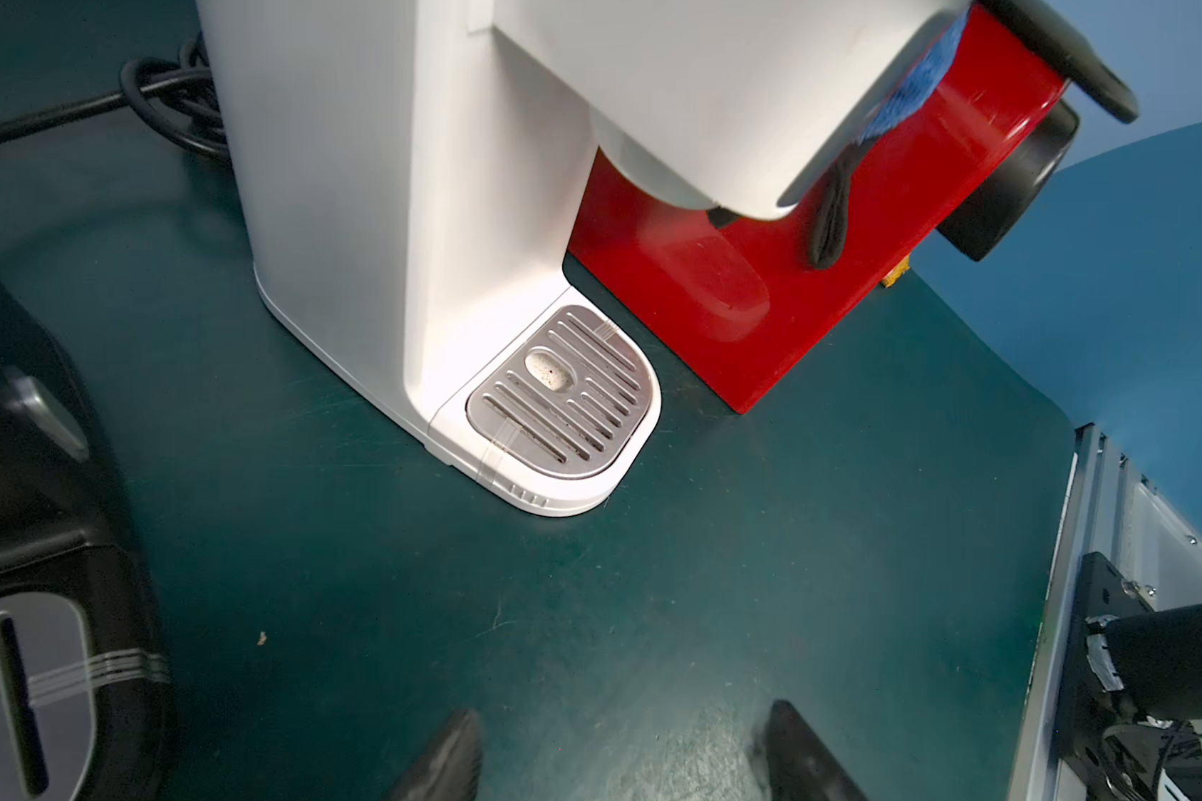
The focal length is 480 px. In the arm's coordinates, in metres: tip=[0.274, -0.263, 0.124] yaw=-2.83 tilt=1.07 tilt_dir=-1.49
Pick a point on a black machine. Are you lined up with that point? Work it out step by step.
Black machine: at (58, 673)
Spot straight below the gripper: (514, 709)
Gap right in the image ≈ -0.128 m
Gap up in the image ≈ 0.006 m
Image right, in the arm's axes = (cos(yaw), sin(yaw)) = (cos(-2.83), sin(-2.83)) = (-0.952, -0.307)
Image up, in the arm's axes = (-sin(yaw), cos(yaw)) = (0.307, -0.952)
Move = gap right × image right + gap up × image up = -0.128 × (-0.952, -0.307) + 0.006 × (0.307, -0.952) = (0.124, 0.034) m
New position = tip + move = (0.274, -0.263) + (0.124, 0.034) = (0.398, -0.229) m
Distance to move = √(0.124² + 0.034²) = 0.129 m
Lined up (within 0.02 m)? 0.129 ≥ 0.02, so no
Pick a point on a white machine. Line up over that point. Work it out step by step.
White machine: at (424, 102)
Spot straight below the gripper: (514, 709)
Gap right in the image ≈ -0.062 m
Gap up in the image ≈ 0.117 m
Image right, in the arm's axes = (cos(yaw), sin(yaw)) = (cos(-2.83), sin(-2.83)) = (-0.952, -0.307)
Image up, in the arm's axes = (-sin(yaw), cos(yaw)) = (0.307, -0.952)
Move = gap right × image right + gap up × image up = -0.062 × (-0.952, -0.307) + 0.117 × (0.307, -0.952) = (0.095, -0.092) m
New position = tip + move = (0.274, -0.263) + (0.095, -0.092) = (0.369, -0.355) m
Distance to move = √(0.095² + (-0.092)²) = 0.132 m
Lined up to begin with (within 0.02 m)? 0.132 ≥ 0.02, so no
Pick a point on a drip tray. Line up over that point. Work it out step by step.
Drip tray: at (561, 405)
Spot straight below the gripper: (514, 709)
Gap right in the image ≈ 0.005 m
Gap up in the image ≈ 0.115 m
Image right, in the arm's axes = (cos(yaw), sin(yaw)) = (cos(-2.83), sin(-2.83)) = (-0.952, -0.307)
Image up, in the arm's axes = (-sin(yaw), cos(yaw)) = (0.307, -0.952)
Move = gap right × image right + gap up × image up = 0.005 × (-0.952, -0.307) + 0.115 × (0.307, -0.952) = (0.031, -0.111) m
New position = tip + move = (0.274, -0.263) + (0.031, -0.111) = (0.305, -0.374) m
Distance to move = √(0.031² + (-0.111)²) = 0.115 m
Lined up to begin with (within 0.02 m)? 0.115 ≥ 0.02, so no
